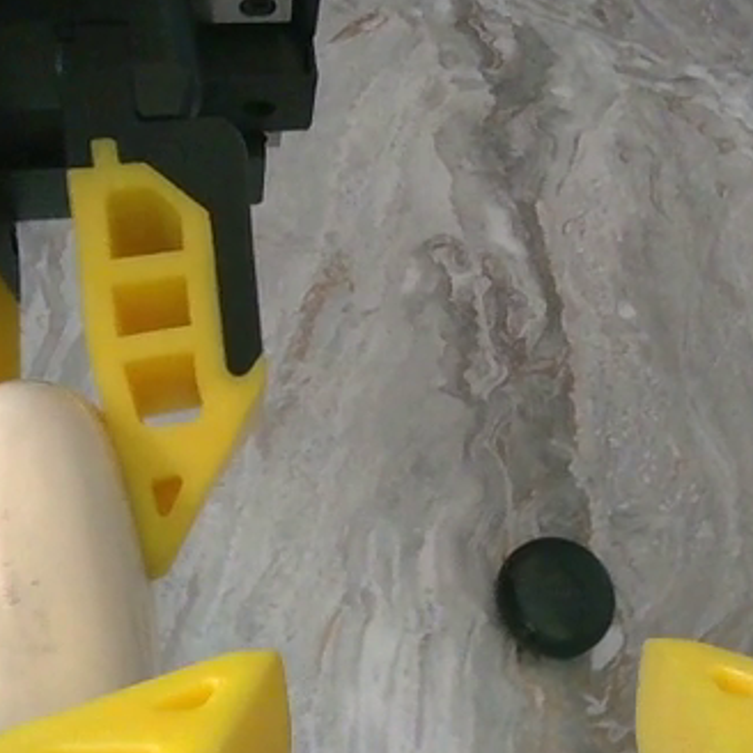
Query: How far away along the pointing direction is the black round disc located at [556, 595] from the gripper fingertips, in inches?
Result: 8.3 in
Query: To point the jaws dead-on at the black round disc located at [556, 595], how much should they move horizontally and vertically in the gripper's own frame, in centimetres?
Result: right by 3.8 cm, then down by 17.4 cm
